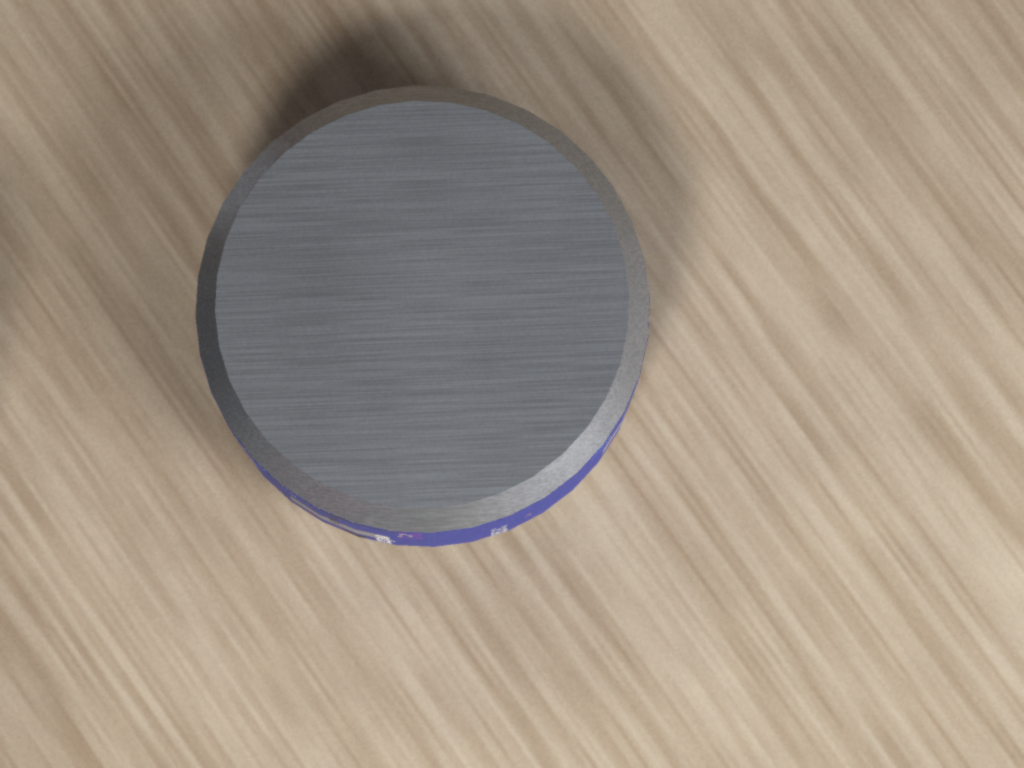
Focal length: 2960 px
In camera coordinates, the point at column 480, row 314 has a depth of 55.0 cm.
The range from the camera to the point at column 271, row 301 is 55.0 cm.
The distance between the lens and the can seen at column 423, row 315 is 55.0 cm.
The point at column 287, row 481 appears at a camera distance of 54.8 cm.
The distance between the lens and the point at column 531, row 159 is 55.4 cm.
